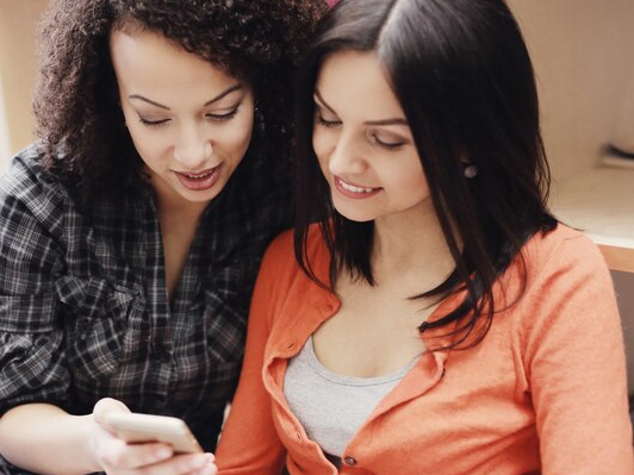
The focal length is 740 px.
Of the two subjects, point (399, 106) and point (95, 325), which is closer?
point (399, 106)

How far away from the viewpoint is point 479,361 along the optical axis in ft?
2.76

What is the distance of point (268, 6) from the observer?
3.00ft

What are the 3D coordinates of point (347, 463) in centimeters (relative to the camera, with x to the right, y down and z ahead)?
(4, 27, 88)

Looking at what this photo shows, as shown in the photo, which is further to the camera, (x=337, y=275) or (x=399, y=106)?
(x=337, y=275)

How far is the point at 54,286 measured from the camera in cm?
108

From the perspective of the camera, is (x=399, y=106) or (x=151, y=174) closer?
(x=399, y=106)

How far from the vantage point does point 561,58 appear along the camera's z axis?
111cm

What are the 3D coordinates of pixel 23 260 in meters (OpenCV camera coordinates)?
(-0.42, 0.03, 1.05)

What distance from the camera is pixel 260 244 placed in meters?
1.13

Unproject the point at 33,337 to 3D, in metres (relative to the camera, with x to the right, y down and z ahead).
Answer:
(-0.41, 0.15, 1.07)

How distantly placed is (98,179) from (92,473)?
1.46 feet

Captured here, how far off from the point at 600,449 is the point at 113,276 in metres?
0.69

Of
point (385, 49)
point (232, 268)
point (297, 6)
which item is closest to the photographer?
point (385, 49)

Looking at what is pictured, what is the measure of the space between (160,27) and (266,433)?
571 millimetres

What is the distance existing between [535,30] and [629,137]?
347mm

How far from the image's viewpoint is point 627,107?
4.20 ft

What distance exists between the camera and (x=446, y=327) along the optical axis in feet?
2.87

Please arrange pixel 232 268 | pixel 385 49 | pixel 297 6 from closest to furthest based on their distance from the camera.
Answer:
pixel 385 49 → pixel 297 6 → pixel 232 268

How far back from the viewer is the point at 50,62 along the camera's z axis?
3.25 feet

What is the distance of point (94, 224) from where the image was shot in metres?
1.08

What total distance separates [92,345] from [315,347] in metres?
0.35

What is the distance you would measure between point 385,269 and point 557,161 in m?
0.36
